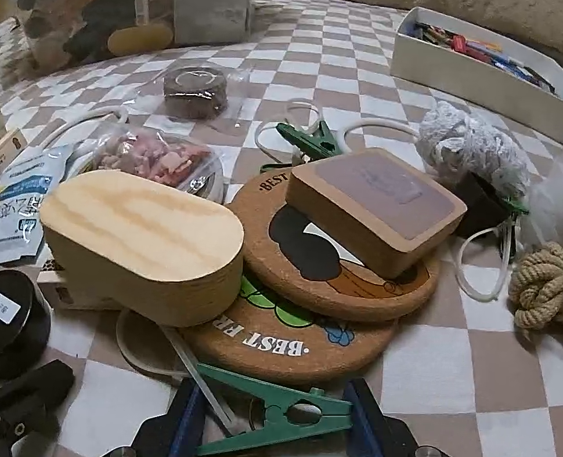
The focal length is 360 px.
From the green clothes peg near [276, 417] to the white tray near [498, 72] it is 37.8 cm.
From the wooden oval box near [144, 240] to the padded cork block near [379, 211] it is 8.9 cm.
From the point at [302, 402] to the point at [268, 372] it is 1.5 cm.
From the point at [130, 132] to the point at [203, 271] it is 12.9 cm.
